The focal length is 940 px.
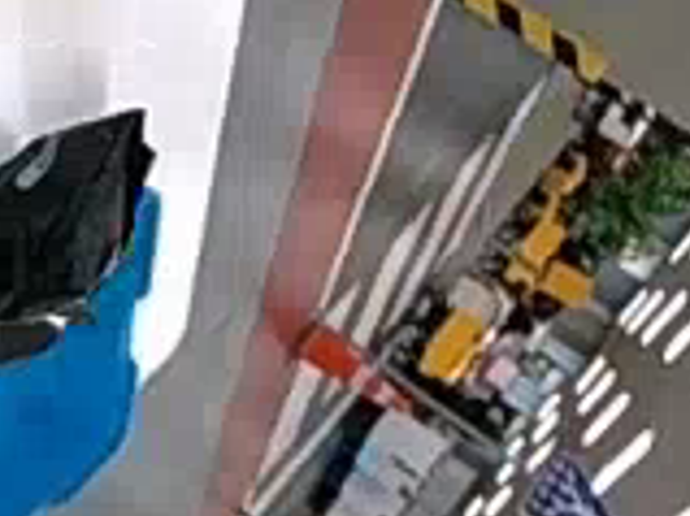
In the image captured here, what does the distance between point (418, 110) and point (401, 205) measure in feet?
3.246

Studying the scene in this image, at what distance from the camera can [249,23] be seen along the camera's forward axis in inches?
98.46

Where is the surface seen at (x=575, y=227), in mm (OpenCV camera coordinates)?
(2522, -327, 10554)

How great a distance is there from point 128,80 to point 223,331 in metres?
3.312

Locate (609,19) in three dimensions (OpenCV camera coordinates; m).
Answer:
(0.684, -0.620, 2.502)

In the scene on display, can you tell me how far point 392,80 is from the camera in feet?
12.708

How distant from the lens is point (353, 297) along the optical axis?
567.9 centimetres

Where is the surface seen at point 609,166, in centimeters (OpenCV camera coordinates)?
(291.8, -100.3, 1063.3)

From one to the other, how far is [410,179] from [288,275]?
1.242 metres

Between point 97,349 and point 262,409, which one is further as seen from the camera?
point 262,409

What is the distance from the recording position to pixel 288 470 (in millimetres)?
6996

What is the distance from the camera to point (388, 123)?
4204mm

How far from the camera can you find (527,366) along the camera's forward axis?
9.506 meters

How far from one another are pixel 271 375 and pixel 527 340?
17.080 feet

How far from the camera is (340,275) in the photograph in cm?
507.7

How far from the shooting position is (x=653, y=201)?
34.747 ft

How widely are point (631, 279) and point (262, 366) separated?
6.702 m

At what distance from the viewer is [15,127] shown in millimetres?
508

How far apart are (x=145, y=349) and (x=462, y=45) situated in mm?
3809
